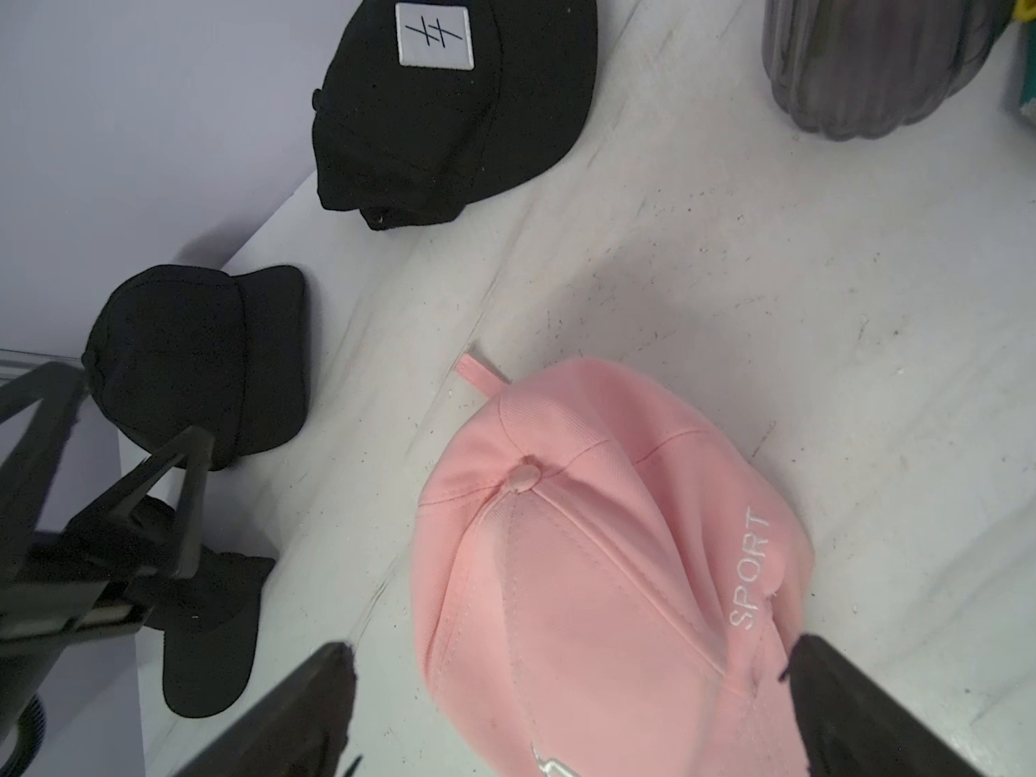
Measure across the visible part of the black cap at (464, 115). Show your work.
True size: about 19.7 cm
Opposite edges: (316, 115), (587, 115)
Size in the image = 587 - 316 = 271 px
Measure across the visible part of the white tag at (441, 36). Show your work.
True size: about 5.1 cm
Opposite edges: (397, 33), (470, 38)
Size in the image = sqrt((470 - 397)^2 + (38 - 33)^2) = 73 px
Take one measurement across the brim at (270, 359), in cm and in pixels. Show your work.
True size: about 17.3 cm
Opposite edges: (270, 268), (270, 448)
Size in the image = 448 - 268 = 180 px
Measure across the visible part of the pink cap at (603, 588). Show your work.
True size: about 18.6 cm
Opposite edges: (412, 588), (804, 589)
Size in the image = sqrt((804 - 412)^2 + (589 - 588)^2) = 392 px
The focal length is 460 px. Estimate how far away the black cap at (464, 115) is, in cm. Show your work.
Depth = focal length * true size / size in the image = 460 * 19.7 / 271 = 33.4 cm
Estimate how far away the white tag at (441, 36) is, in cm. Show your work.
Depth = focal length * true size / size in the image = 460 * 5.1 / 73 = 32.1 cm
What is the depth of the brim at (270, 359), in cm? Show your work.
Depth = focal length * true size / size in the image = 460 * 17.3 / 180 = 44.2 cm
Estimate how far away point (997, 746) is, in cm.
20.1
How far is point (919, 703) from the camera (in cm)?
21.5
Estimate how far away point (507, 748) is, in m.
0.20
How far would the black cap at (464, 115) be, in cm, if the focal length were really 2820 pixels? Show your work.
Depth = focal length * true size / size in the image = 2820 * 19.7 / 271 = 205.0 cm
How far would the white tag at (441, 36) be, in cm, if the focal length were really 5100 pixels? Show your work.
Depth = focal length * true size / size in the image = 5100 * 5.1 / 73 = 356.3 cm
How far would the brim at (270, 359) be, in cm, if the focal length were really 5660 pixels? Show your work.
Depth = focal length * true size / size in the image = 5660 * 17.3 / 180 = 544.0 cm
